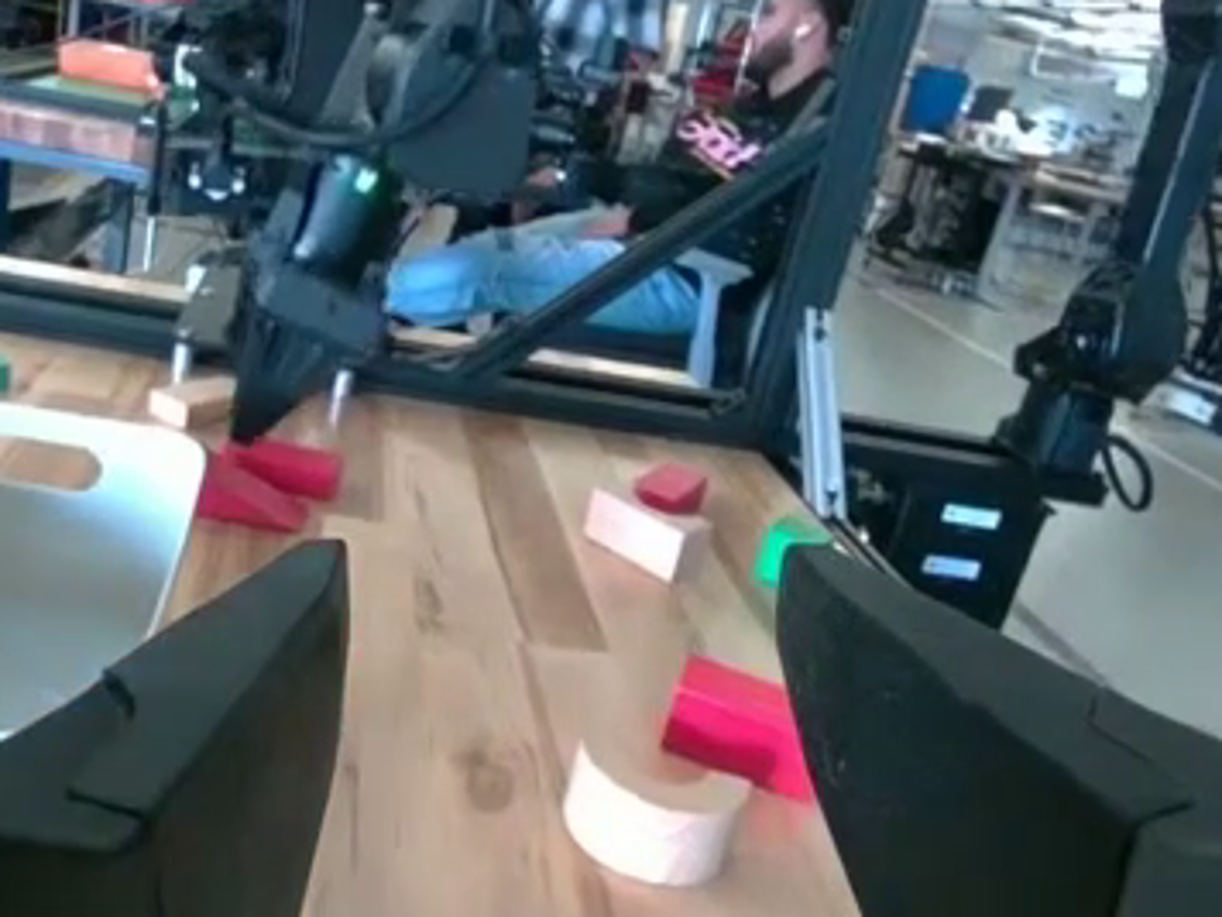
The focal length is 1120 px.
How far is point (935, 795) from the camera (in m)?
0.080
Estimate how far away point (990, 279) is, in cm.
412.0
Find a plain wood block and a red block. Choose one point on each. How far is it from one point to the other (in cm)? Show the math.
Plain wood block: at (653, 537), depth ≈ 59.3 cm
Red block: at (729, 726), depth ≈ 43.3 cm
Offset in the image plane ≈ 5.5 cm
Depth offset = 59.3 - 43.3 = 16.0 cm
Straight-line distance = sqrt(offset in the image plane^2 + depth offset^2) = sqrt(5.5^2 + 16.0^2) = 16.9 cm
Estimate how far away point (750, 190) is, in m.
0.763
